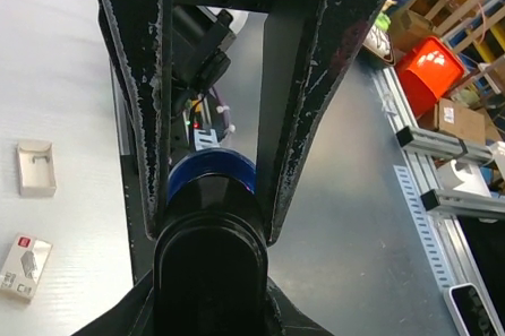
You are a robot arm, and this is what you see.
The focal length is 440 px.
1. How wide does the hand have to open to take the tiny labelled box @ [22, 272]?
(A) 2.9 centimetres
(B) 1.9 centimetres
(A)
2. What's the distance from my viewpoint to the tiny labelled box @ [22, 272]?
(A) 35.6 centimetres
(B) 114.0 centimetres
(C) 77.3 centimetres
(D) 52.4 centimetres
(A)
